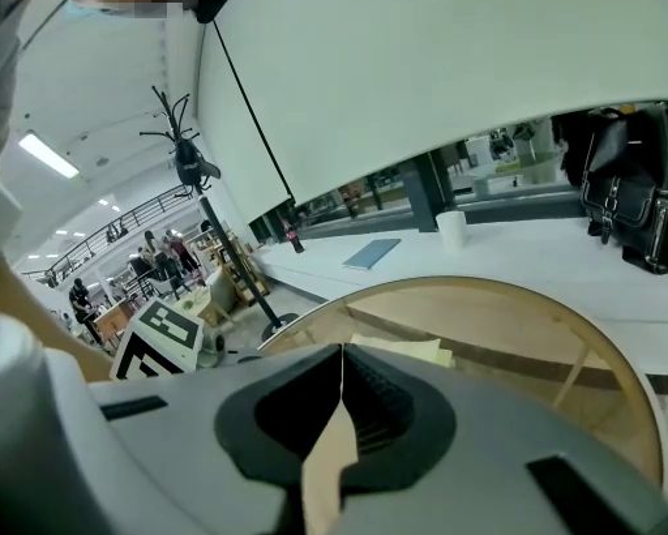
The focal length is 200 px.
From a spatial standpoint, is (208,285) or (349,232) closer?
(349,232)

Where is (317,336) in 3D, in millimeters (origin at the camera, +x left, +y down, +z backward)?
(38, 157, -442)

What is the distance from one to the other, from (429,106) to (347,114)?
0.314m

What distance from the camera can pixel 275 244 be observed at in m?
2.177

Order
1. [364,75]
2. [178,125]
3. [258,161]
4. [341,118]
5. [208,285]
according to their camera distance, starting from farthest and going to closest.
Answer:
1. [208,285]
2. [258,161]
3. [178,125]
4. [341,118]
5. [364,75]

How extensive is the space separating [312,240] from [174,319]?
4.432 feet

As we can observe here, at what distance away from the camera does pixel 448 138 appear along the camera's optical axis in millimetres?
416

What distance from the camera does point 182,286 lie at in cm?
257.6

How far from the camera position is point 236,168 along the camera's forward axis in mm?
1771

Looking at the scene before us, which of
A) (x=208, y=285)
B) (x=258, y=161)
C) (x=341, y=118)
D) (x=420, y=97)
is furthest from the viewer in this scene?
(x=208, y=285)

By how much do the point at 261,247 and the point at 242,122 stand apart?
1609 millimetres

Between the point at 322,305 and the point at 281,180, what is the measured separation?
1071mm

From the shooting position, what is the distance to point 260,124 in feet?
3.394

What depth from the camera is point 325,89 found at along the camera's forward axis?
1.917 feet

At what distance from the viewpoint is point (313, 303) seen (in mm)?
1448

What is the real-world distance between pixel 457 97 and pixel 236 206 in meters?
2.821

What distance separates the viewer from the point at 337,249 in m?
1.029

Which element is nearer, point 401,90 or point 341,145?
point 401,90

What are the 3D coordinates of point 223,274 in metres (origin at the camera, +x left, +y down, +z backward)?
(1.223, 0.093, -2.054)

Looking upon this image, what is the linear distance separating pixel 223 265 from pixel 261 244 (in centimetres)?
79.4

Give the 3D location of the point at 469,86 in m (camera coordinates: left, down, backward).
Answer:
(-0.320, -0.427, -0.297)

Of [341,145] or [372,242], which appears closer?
[341,145]

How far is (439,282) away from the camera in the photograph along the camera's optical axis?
35.7cm
